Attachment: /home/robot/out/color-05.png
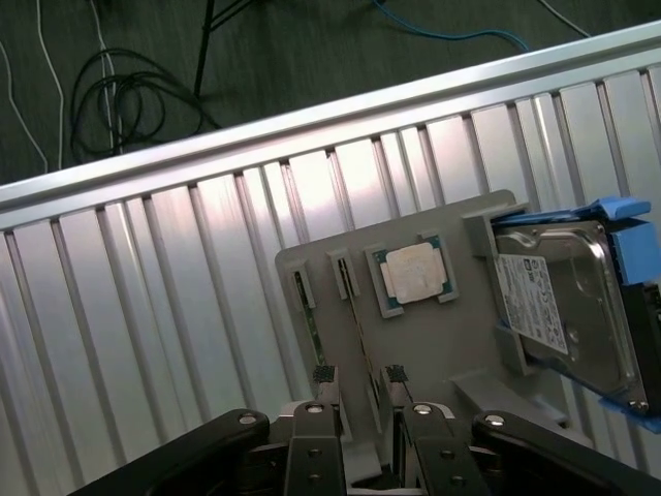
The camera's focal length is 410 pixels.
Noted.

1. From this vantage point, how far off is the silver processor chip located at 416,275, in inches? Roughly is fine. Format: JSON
{"result_in": 13}
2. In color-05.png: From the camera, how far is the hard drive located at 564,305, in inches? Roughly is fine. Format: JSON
{"result_in": 9}
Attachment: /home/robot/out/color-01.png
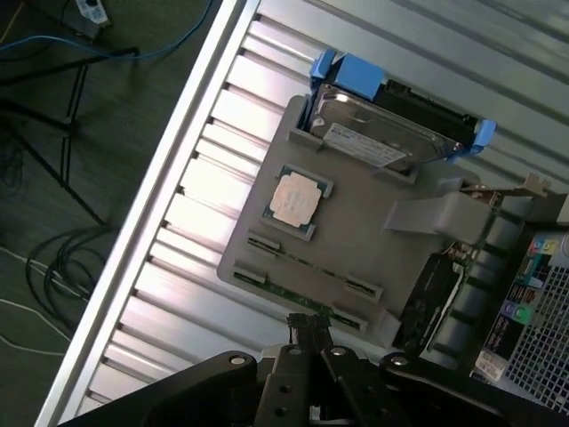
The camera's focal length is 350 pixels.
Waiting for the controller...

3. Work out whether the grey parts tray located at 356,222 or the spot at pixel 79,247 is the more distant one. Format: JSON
{"result": "spot at pixel 79,247"}
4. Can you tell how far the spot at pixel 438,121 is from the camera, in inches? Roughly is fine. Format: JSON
{"result_in": 8}
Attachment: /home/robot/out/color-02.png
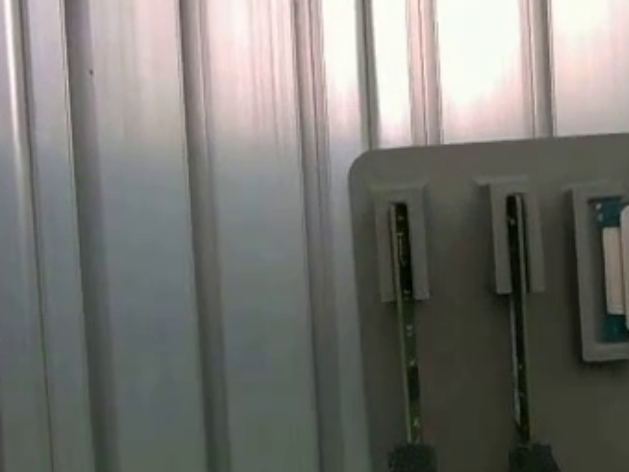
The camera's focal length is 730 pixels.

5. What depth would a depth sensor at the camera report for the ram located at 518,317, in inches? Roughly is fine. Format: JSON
{"result_in": 9}
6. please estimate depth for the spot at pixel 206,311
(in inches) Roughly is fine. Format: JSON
{"result_in": 10}
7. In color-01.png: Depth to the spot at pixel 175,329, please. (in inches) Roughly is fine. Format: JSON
{"result_in": 15}
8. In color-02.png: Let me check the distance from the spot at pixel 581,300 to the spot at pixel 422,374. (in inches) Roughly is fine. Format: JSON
{"result_in": 2}
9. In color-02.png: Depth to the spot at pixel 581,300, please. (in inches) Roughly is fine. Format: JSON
{"result_in": 9}
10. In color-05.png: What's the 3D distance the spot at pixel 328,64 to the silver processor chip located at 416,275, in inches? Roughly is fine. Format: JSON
{"result_in": 40}
